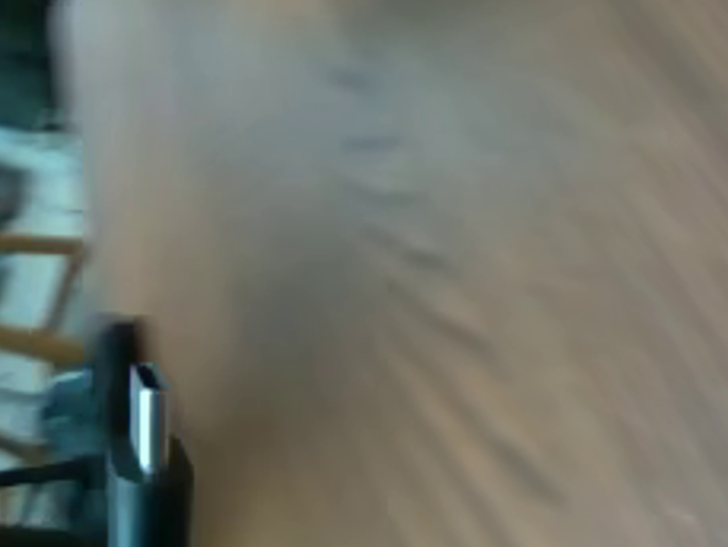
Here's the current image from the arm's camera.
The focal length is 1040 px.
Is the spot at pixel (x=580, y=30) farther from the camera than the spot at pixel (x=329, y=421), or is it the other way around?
The spot at pixel (x=329, y=421).
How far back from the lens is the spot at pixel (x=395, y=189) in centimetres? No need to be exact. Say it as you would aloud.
Thirty-five centimetres.
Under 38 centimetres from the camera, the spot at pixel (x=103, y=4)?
No.
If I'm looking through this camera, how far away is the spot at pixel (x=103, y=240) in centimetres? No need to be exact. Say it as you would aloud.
Sixty-one centimetres.
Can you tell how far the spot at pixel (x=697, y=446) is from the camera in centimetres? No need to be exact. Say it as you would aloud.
Twenty-three centimetres.
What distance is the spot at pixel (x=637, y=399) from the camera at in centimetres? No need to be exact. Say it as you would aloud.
Twenty-five centimetres.
